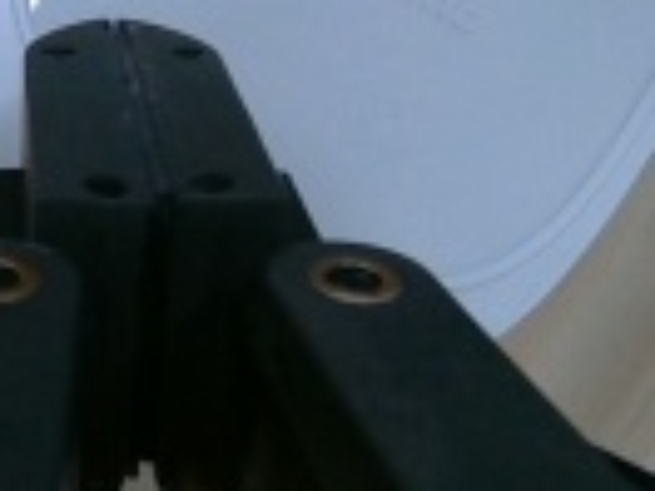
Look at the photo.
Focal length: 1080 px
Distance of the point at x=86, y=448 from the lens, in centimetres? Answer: 8.5
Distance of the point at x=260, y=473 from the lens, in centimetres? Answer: 8.6
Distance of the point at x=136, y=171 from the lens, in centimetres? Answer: 8.4
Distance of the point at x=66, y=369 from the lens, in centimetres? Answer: 6.5
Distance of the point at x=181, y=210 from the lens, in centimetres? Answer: 8.1
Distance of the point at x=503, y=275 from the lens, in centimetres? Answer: 10.7
